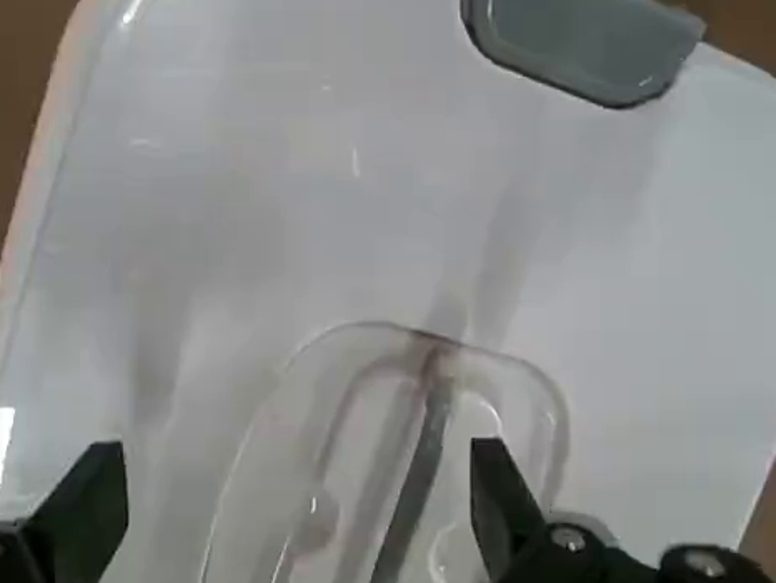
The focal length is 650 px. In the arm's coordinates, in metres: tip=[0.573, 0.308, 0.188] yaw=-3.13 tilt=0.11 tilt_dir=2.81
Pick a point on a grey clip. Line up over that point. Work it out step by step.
Grey clip: pixel (560, 24)
Where the gripper would land: (299, 410)
Gap right in the image ≈ 0.069 m
Gap up in the image ≈ 0.102 m
Image right, in the arm's axes = (cos(yaw), sin(yaw)) = (cos(-3.13), sin(-3.13)) = (-1.000, -0.012)
Image up, in the arm's axes = (-sin(yaw), cos(yaw)) = (0.012, -1.000)
Move = gap right × image right + gap up × image up = 0.069 × (-1.000, -0.012) + 0.102 × (0.012, -1.000) = (-0.068, -0.103) m
Target = tip + move = (0.573, 0.308) + (-0.068, -0.103) = (0.505, 0.205) m
Distance to move = √((-0.068)² + (-0.103)²) = 0.123 m
Lined up before moving (within 0.02 m)? 0.123 ≥ 0.02, so no
